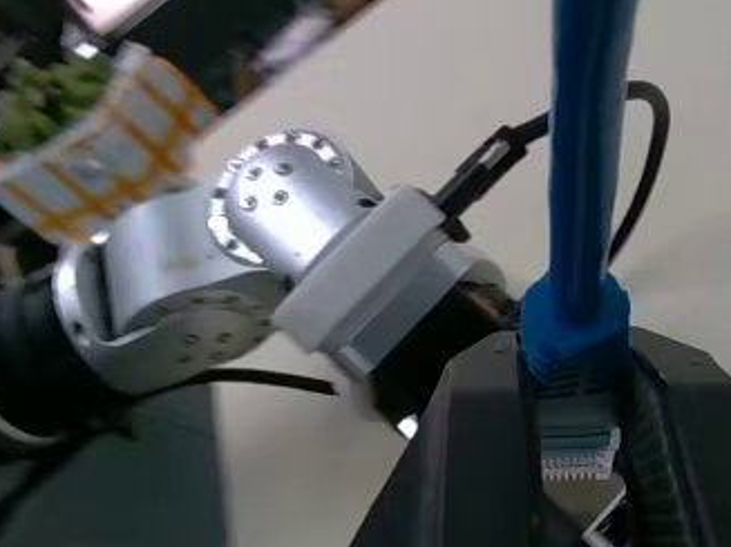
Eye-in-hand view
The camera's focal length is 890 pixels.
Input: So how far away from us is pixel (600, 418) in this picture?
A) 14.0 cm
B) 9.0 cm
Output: B)
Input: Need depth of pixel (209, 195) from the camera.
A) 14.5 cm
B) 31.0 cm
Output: B)
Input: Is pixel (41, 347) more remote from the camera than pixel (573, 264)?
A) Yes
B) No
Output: A)
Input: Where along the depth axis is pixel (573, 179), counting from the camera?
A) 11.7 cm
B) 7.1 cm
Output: B)
